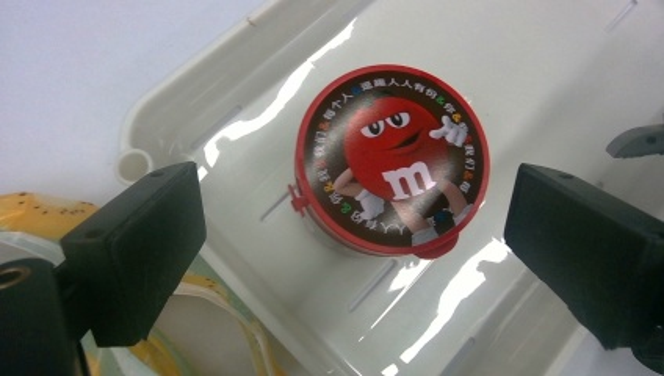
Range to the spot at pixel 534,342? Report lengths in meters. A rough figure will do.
roughly 0.17 m
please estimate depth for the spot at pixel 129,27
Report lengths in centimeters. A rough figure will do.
roughly 20 cm
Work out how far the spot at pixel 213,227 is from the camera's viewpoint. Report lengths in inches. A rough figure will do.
roughly 7 in
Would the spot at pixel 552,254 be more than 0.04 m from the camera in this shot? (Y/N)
Y
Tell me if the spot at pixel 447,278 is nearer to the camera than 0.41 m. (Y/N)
Y
